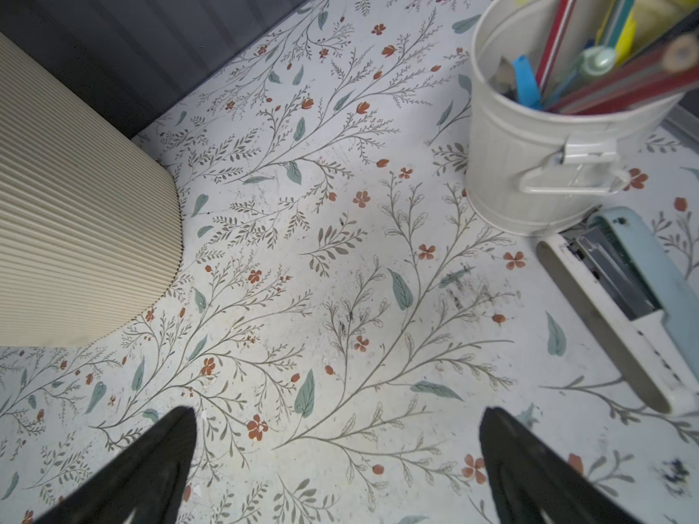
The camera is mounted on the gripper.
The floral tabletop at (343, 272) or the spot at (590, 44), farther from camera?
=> The floral tabletop at (343, 272).
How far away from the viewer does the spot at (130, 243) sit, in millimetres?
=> 275 millimetres.
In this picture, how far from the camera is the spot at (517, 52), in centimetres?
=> 18.3 centimetres.
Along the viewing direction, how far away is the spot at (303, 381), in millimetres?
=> 243 millimetres.
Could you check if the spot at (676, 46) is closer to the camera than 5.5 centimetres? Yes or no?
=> No.
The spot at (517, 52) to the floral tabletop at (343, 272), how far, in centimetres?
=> 18.7 centimetres.
